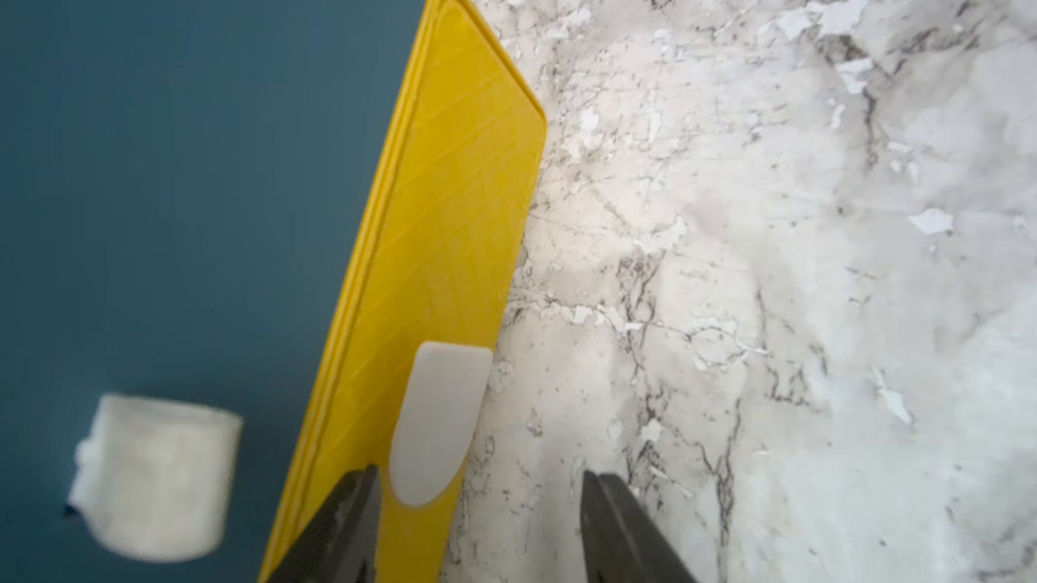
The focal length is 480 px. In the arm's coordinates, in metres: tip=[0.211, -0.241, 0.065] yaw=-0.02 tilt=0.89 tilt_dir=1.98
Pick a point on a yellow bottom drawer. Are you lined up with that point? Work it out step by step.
Yellow bottom drawer: pixel (451, 199)
Spot straight below the gripper: (560, 455)
Error right in the image ≈ -0.005 m
Error up in the image ≈ 0.059 m
Image right, in the arm's axes = (cos(yaw), sin(yaw)) = (cos(-0.02), sin(-0.02)) = (1.000, -0.020)
Image up, in the arm's axes = (-sin(yaw), cos(yaw)) = (0.020, 1.000)
Move = error right · image right + error up · image up = -0.005 · (1.000, -0.020) + 0.059 · (0.020, 1.000) = (-0.004, 0.059) m
New position = tip + move = (0.211, -0.241) + (-0.004, 0.059) = (0.207, -0.182) m
Length of the move = √((-0.004)² + 0.059²) = 0.059 m
Lined up (within 0.02 m)? 0.059 ≥ 0.02, so no
